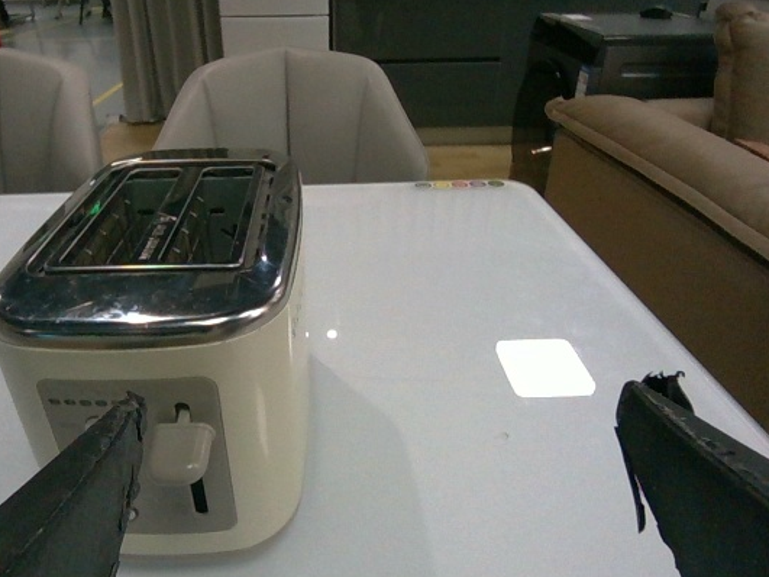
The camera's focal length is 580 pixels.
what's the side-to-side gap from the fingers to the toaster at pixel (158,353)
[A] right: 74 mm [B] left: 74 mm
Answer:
B
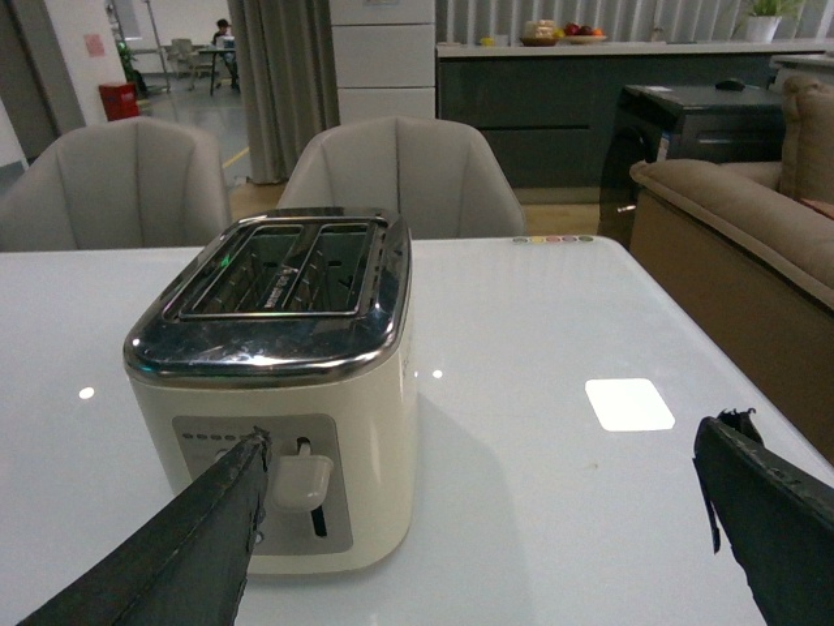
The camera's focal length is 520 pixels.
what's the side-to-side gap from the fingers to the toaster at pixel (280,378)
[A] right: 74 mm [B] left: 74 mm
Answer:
B
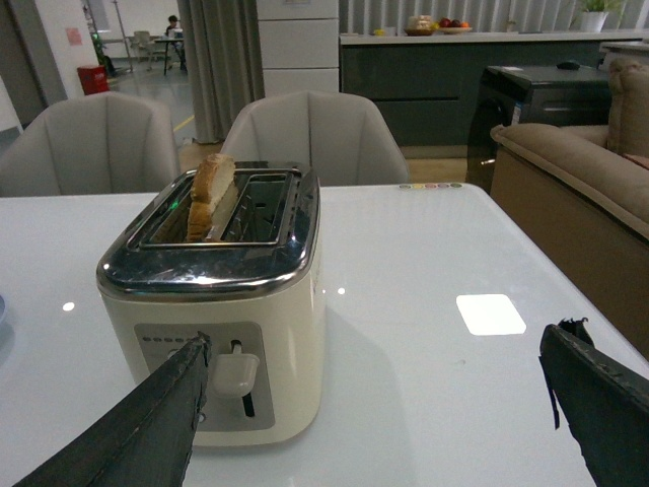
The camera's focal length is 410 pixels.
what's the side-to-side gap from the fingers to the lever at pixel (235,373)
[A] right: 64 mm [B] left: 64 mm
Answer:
B
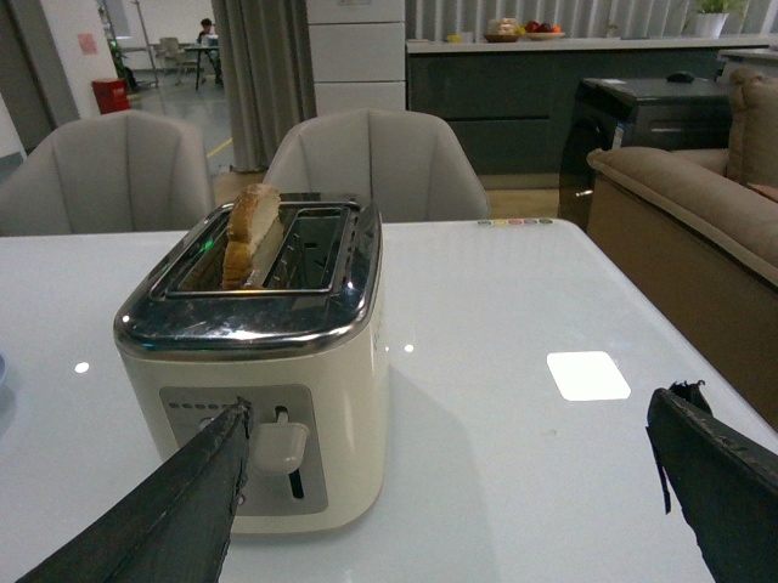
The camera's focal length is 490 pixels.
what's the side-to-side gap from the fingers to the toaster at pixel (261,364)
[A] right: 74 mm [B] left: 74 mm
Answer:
B
